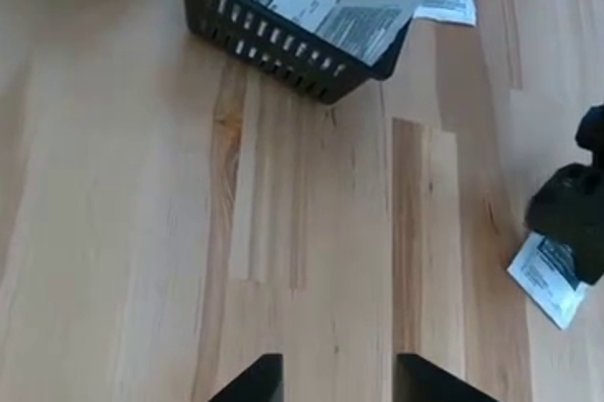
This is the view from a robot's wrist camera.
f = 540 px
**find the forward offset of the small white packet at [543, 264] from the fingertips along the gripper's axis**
21.1 centimetres.

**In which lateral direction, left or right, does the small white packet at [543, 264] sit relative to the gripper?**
Right.

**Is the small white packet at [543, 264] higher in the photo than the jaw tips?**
Yes.

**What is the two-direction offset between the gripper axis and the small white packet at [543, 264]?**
13.8 centimetres to the right, 4.8 centimetres down.

